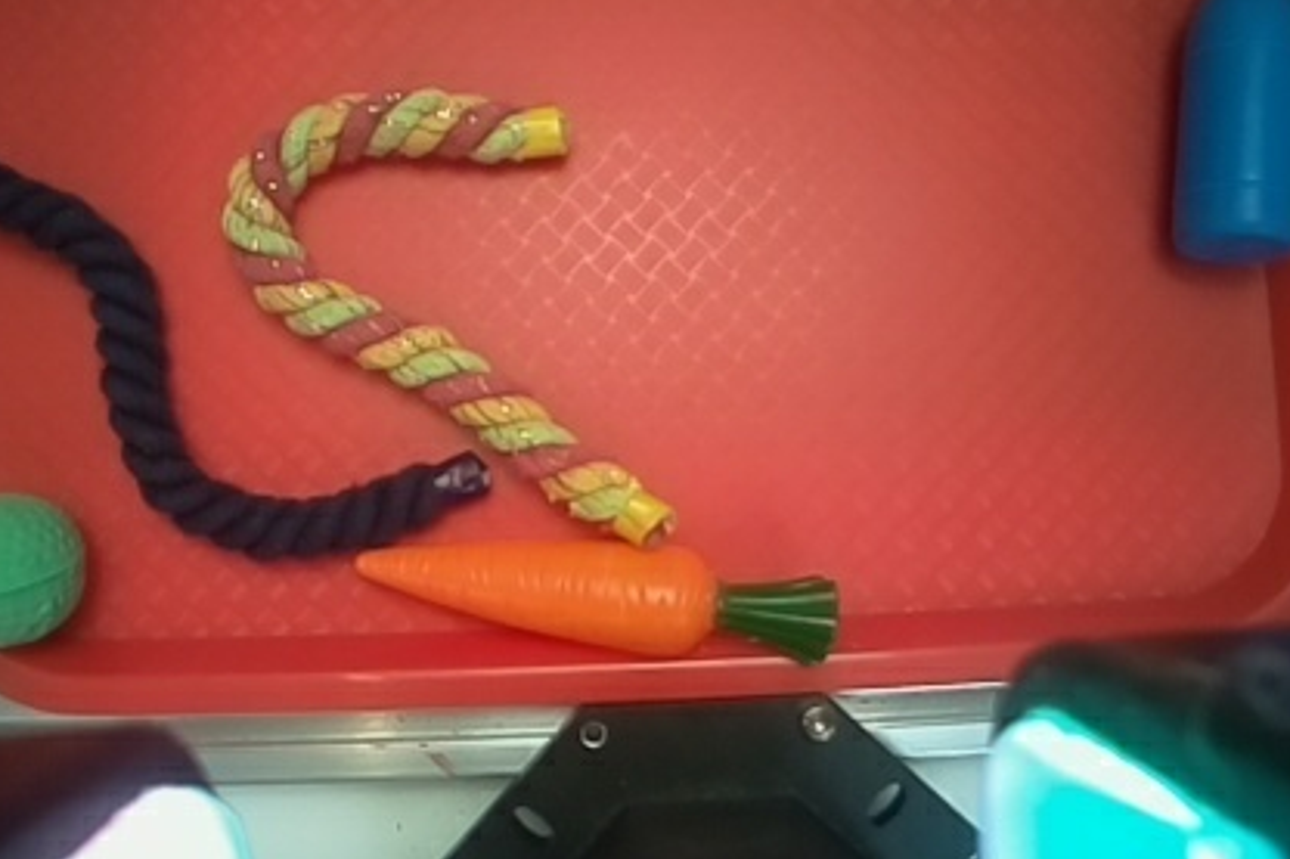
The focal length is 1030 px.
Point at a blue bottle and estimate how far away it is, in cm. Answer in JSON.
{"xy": [1245, 91], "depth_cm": 28.1}
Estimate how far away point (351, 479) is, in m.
0.298
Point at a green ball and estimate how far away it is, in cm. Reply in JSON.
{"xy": [1, 572], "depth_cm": 26.7}
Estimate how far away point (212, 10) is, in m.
0.308
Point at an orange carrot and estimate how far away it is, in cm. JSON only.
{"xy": [575, 593], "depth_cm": 27.5}
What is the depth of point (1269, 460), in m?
0.301
